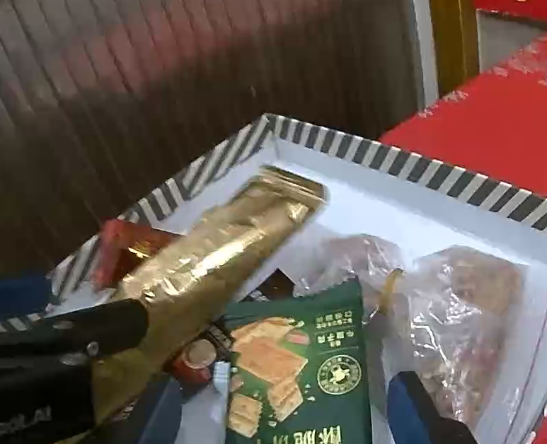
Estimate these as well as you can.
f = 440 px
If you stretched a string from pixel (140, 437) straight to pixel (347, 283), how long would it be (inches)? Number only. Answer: 3.9
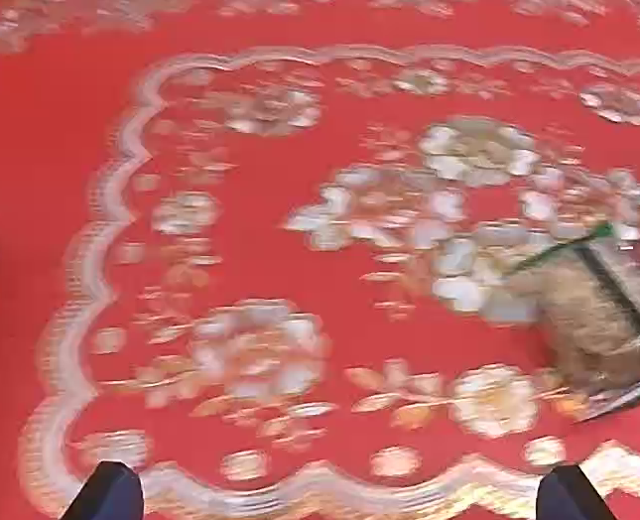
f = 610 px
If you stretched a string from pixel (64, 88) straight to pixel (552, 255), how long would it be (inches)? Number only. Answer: 11.8
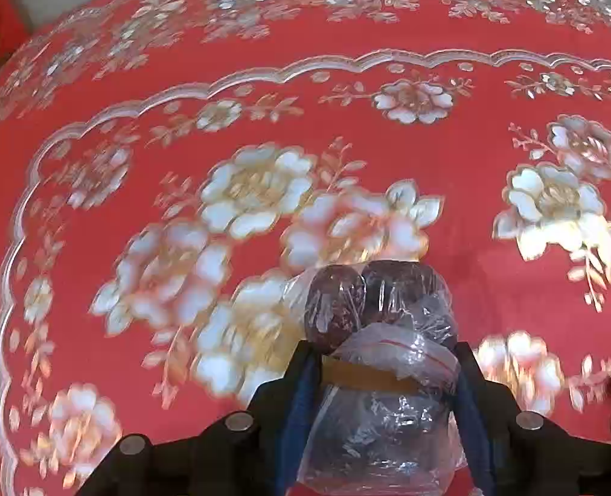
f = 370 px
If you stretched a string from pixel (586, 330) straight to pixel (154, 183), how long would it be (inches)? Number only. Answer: 9.3
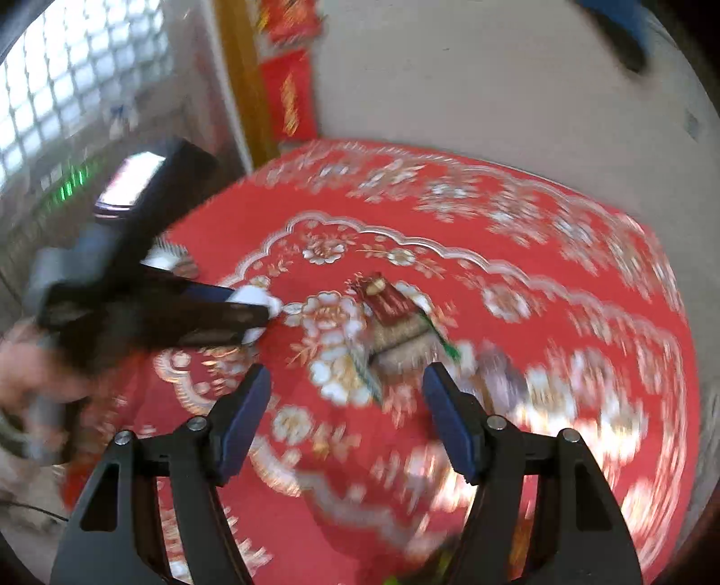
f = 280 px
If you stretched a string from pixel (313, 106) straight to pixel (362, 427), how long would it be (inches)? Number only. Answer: 26.7
